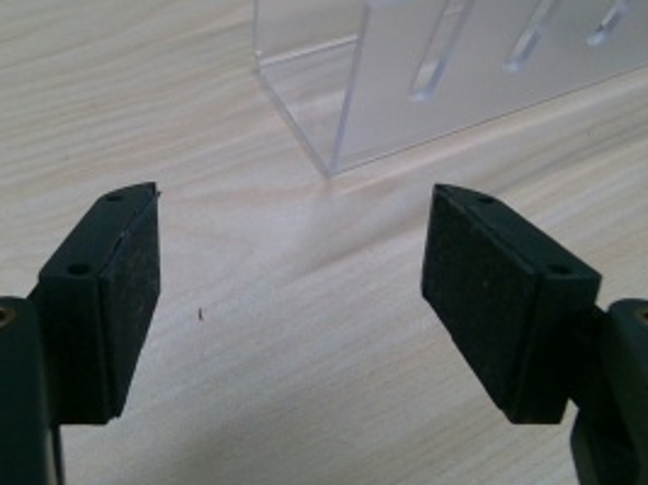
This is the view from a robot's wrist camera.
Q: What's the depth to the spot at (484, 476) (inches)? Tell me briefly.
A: Relative to the camera, the spot at (484, 476) sits at a depth of 5.6 inches.
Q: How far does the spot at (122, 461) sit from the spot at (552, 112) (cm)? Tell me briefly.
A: The distance of the spot at (552, 112) from the spot at (122, 461) is about 20.0 centimetres.
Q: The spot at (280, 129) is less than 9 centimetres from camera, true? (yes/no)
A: no
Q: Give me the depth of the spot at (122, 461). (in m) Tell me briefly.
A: The spot at (122, 461) is at a depth of 0.129 metres.
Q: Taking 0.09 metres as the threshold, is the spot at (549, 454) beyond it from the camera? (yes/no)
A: yes
